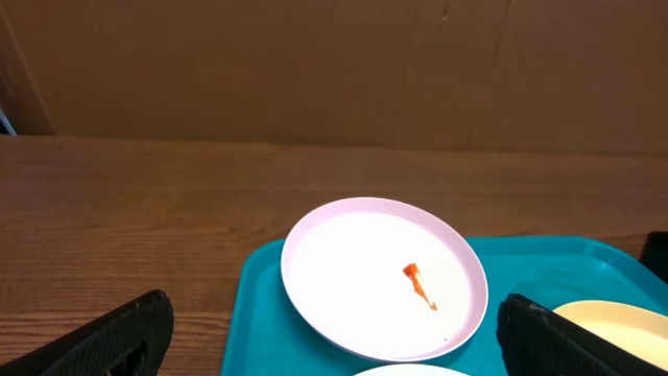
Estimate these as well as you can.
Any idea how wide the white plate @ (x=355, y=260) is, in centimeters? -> 18.3 centimeters.
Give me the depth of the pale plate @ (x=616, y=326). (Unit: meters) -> 0.292 meters.
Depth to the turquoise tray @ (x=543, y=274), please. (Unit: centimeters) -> 35.2 centimeters.
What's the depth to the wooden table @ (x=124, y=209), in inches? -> 16.1 inches.
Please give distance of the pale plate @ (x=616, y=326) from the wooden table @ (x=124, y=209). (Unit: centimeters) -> 52.3 centimeters.
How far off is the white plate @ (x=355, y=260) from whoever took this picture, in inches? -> 13.2 inches.
